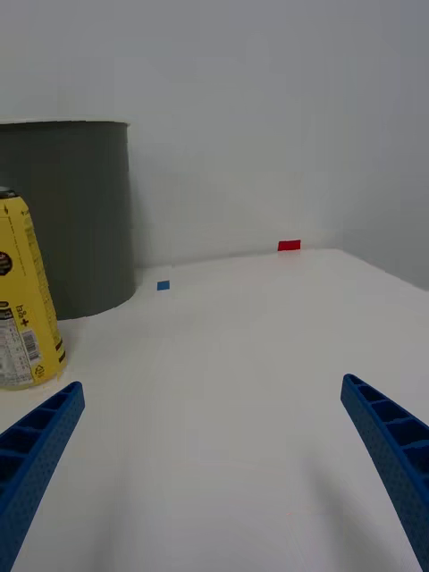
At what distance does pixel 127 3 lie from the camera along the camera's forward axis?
0.487 meters

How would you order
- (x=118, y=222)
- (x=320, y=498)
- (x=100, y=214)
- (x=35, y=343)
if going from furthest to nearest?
1. (x=118, y=222)
2. (x=100, y=214)
3. (x=35, y=343)
4. (x=320, y=498)

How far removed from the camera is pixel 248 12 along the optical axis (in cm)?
51.1

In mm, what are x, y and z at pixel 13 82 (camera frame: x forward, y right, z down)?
(494, -284, -291)

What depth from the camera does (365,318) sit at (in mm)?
392

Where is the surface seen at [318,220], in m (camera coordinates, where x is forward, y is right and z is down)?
(0.654, 0.197, -0.124)

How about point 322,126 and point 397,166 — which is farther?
point 397,166

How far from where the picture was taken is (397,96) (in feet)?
1.937

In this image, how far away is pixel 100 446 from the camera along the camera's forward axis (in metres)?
0.243

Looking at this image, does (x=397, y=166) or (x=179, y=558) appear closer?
(x=179, y=558)

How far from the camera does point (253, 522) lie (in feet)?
0.610

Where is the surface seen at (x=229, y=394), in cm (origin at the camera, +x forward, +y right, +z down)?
(28.6, 1.3, 8.8)

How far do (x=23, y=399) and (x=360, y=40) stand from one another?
0.674 metres

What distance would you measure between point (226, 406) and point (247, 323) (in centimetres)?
14.0

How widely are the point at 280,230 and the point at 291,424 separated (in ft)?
1.487

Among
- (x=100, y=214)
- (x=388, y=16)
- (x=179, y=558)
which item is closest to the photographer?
(x=179, y=558)

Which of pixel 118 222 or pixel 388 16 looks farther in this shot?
pixel 388 16

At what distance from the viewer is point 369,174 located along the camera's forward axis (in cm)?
63.6

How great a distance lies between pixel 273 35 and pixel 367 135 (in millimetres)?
229

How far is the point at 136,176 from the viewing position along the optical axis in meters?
0.571

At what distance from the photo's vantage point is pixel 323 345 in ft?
1.136

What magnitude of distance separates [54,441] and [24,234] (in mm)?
214

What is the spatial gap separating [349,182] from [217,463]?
567 millimetres
